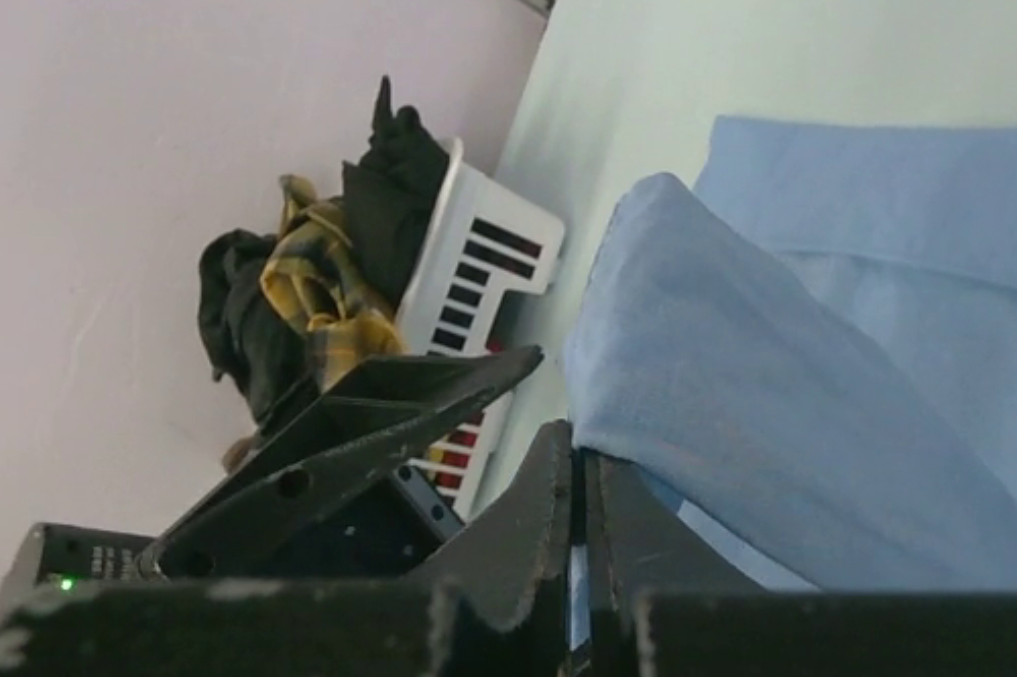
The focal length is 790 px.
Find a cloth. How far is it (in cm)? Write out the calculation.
Position in the image: (393, 183)
Opposite edges: (360, 276), (414, 109)
Size in pixels = √((414 − 360)² + (276 − 109)²) = 176 px
Actual size ≈ 14.1 cm
Distance from the camera = focal length × actual size / size in pixels = 790 × 14.1 / 176 = 63.3 cm
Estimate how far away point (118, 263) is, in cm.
75.6
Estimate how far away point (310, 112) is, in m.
0.837
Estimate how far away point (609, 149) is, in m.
0.761
